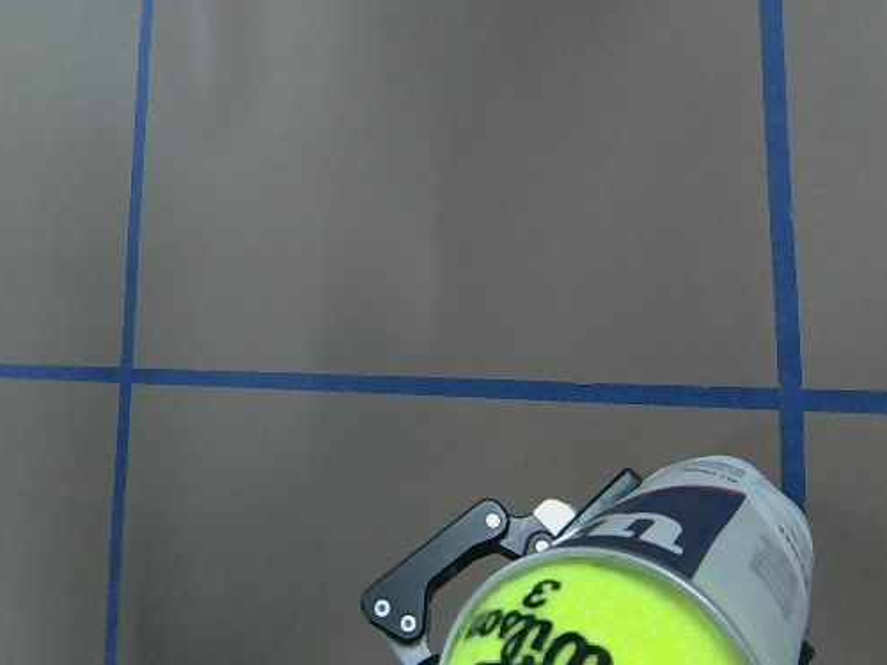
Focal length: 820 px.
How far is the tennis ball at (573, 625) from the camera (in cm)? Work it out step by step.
Actual span ≈ 5.4 cm
Edge pixels: (455, 625), (715, 625)
Span in pixels = 715 - 455 = 260 px
Depth = focal length * actual span / span in pixels = 820 * 5.4 / 260 = 17.0 cm
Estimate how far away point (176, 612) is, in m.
0.50
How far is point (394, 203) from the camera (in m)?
0.46
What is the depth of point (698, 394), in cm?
38.4
